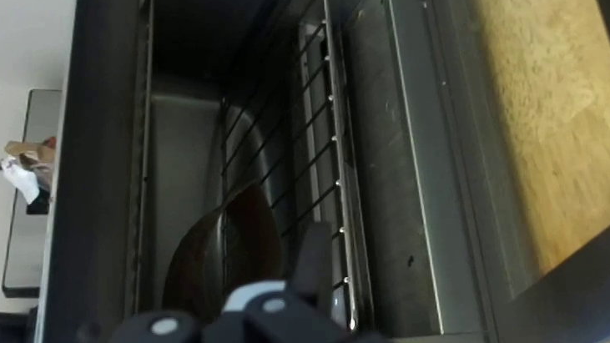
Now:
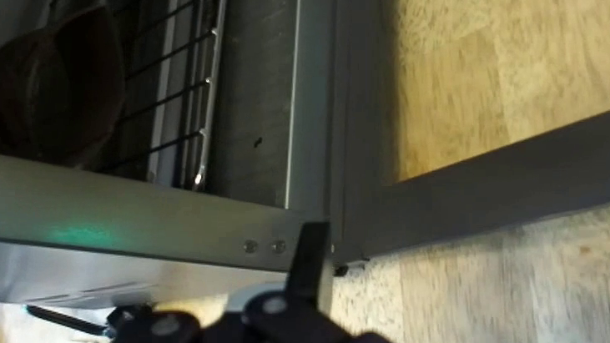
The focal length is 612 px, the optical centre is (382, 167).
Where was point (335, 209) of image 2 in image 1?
[490, 323]
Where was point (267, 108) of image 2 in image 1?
[410, 227]
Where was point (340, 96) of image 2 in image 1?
[468, 205]
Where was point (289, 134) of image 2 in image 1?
[427, 257]
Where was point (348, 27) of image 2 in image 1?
[461, 134]
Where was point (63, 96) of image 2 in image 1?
[239, 261]
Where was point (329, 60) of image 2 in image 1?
[450, 173]
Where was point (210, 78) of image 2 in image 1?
[343, 228]
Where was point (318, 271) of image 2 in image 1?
on the gripper
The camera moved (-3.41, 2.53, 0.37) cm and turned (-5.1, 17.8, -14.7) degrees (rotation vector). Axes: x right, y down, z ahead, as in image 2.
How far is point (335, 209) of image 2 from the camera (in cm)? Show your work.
Same point in image 1: (490, 323)
Lens distortion: small
With the camera's turn undone = (490, 323) rotated by (5.1, -17.8, 14.7) degrees = (264, 264)
Shift in x = 264 - 335 = -71 px
Pixels from centre = 264 - 382 = -118 px
Depth = (focal length * move right - pixels from centre * move ahead) / shift = (612 * (-3.41) - (-118) * 0.37) / (-71) = (-2086.92 - (-43.66)) / (-71) = -2043.26 / (-71) = 28.8 cm
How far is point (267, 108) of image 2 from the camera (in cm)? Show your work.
Same point in image 1: (410, 227)
Lens distortion: small
With the camera's turn undone = (410, 227) rotated by (5.1, -17.8, 14.7) degrees = (208, 154)
Shift in x = 208 - 267 = -59 px
Pixels from centre = 208 - 382 = -174 px
Depth = (focal length * move right - pixels from centre * move ahead) / shift = (612 * (-3.41) - (-174) * 0.37) / (-59) = (-2086.92 - (-64.38)) / (-59) = -2022.54 / (-59) = 34.3 cm
